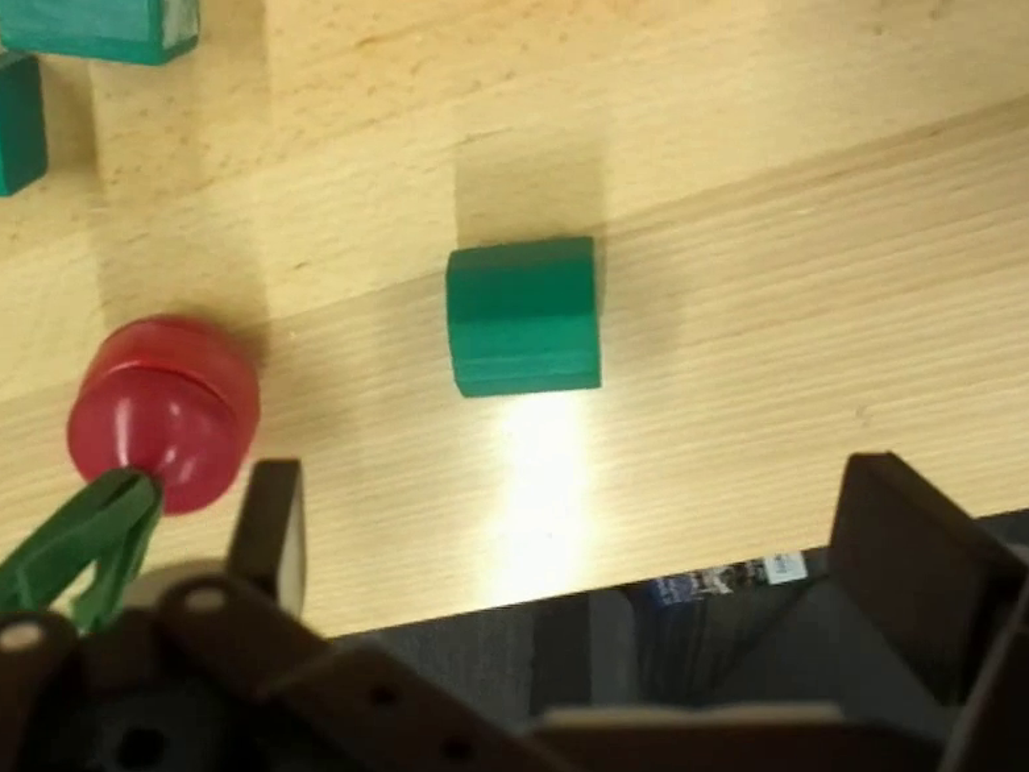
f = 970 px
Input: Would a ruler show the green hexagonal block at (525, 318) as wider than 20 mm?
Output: Yes.
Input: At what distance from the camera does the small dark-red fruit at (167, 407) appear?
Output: Roughly 25.1 cm.
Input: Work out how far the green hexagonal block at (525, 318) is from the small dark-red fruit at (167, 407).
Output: Around 9.5 cm, point to point.
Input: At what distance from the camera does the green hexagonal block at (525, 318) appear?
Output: About 23.7 cm from the camera.
